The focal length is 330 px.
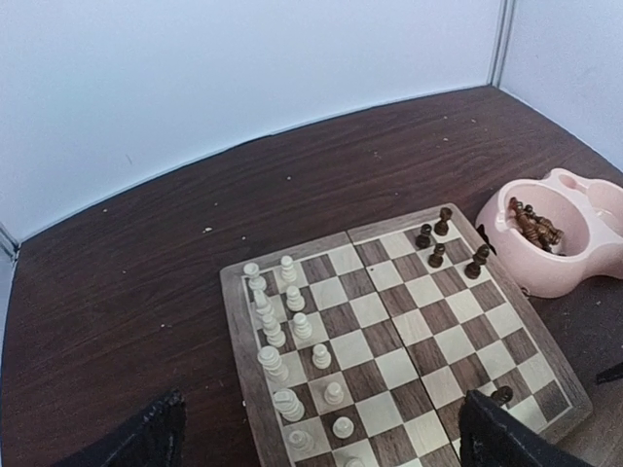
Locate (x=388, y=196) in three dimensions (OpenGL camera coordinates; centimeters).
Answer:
(9.2, 6.3, -43.1)

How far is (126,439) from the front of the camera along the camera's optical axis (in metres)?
0.06

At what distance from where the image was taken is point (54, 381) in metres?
0.27

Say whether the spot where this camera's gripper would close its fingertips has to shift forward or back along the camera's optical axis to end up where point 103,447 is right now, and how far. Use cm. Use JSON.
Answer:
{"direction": "back", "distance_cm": 3.8}

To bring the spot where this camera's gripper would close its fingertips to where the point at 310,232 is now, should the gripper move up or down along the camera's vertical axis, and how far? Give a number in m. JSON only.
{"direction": "up", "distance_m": 0.066}

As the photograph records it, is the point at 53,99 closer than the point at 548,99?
Yes

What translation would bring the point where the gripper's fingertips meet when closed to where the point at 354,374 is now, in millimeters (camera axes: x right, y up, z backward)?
(27, -55, -163)

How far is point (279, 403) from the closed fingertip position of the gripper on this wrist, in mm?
124

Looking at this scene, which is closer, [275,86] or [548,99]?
[275,86]

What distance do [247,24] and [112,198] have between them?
1.191 ft

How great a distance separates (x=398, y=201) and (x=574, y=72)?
584 millimetres

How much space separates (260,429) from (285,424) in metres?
0.02

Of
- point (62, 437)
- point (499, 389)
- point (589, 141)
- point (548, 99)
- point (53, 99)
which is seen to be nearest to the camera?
point (499, 389)

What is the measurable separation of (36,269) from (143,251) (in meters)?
0.22

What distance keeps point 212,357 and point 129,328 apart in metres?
0.11

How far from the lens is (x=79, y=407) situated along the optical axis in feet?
0.83

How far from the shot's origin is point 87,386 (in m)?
0.27

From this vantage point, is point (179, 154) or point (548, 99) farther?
point (548, 99)

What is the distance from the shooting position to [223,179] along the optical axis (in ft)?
1.57

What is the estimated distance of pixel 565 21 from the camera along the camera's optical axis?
47.2 cm

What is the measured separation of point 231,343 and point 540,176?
519 mm

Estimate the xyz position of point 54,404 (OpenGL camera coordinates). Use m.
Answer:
(-0.299, -0.181, -0.252)

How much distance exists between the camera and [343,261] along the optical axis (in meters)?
0.33

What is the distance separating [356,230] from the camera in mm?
360

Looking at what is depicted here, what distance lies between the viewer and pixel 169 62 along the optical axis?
0.42 m

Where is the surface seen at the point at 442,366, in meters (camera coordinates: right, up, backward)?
(0.104, -0.105, -0.253)

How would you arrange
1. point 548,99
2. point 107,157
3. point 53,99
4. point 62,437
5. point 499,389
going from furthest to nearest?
point 548,99 > point 107,157 > point 53,99 > point 62,437 > point 499,389
